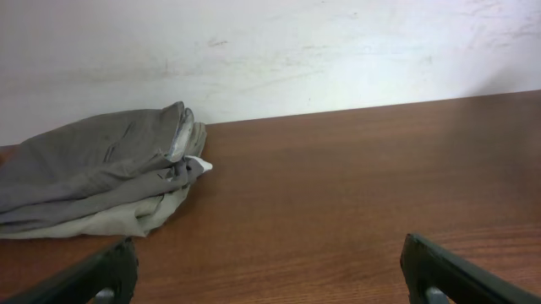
Do I correct left or right to get aligned with the garment at 70,176? -> left
how far in front of the tool tip is the garment at 70,176, along the approach -> around 228 millimeters
